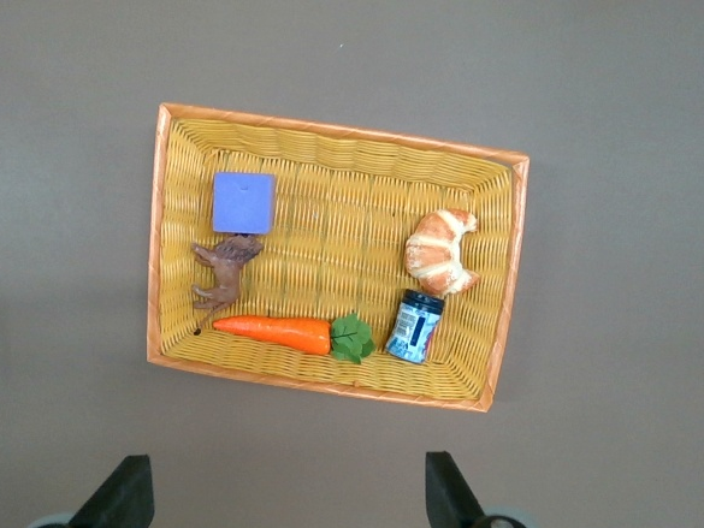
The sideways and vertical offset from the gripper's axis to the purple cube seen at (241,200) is 3 inches to the left and 5 inches up.
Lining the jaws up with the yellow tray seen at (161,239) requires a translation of 6 inches to the left and 3 inches up.
